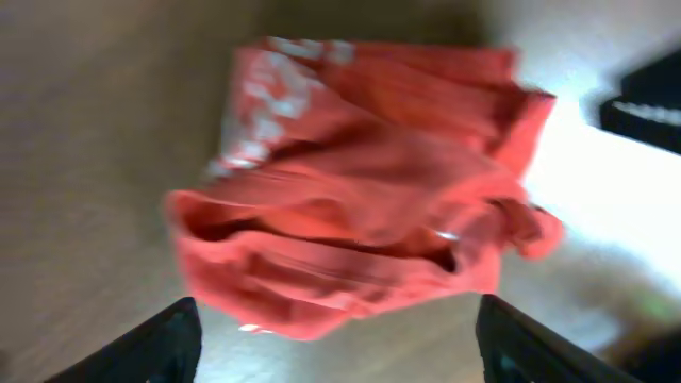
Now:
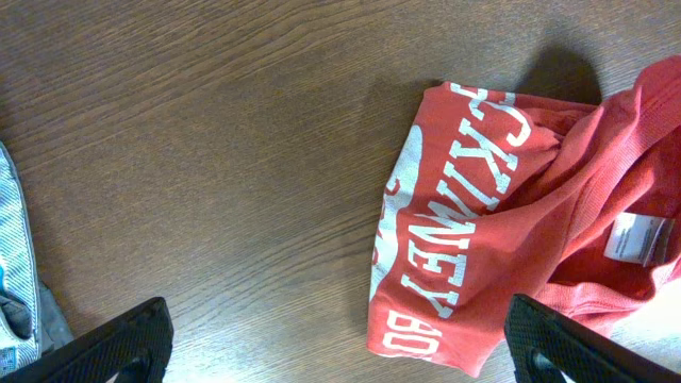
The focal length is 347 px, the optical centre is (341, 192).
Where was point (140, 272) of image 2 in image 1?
[30, 299]
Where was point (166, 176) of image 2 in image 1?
[20, 198]
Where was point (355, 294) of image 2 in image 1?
hidden
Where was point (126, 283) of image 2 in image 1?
[19, 313]
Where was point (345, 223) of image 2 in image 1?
hidden
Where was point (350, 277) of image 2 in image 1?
hidden
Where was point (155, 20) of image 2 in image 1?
out of view
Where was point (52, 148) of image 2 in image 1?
out of view
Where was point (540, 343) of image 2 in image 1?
on the gripper
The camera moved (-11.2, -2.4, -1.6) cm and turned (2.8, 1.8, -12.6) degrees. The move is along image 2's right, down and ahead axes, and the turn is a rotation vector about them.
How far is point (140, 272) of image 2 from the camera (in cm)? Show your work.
Same point in image 1: (30, 299)
Lens distortion: small
With the camera's turn undone = (30, 299) rotated by (-2.8, -1.8, 12.6) degrees = (-13, 246)
Parallax in x = -13 - 140 = -153 px
Pixels from centre = -13 - 341 = -354 px
Depth = (focal length * move right - pixels from centre * move ahead) / parallax = (347 * (-11.2) - (-354) * (-1.6)) / (-153) = (-3886.4 - 566.4) / (-153) = -4452.8 / (-153) = 29.1 cm
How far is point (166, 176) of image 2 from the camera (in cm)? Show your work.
Same point in image 1: (20, 198)
Lens distortion: small
With the camera's turn undone = (20, 198) rotated by (-2.8, -1.8, 12.6) degrees = (5, 142)
Parallax in x = 5 - 166 = -161 px
Pixels from centre = 5 - 341 = -336 px
Depth = (focal length * move right - pixels from centre * move ahead) / parallax = (347 * (-11.2) - (-336) * (-1.6)) / (-161) = (-3886.4 - 537.6) / (-161) = -4424 / (-161) = 27.5 cm
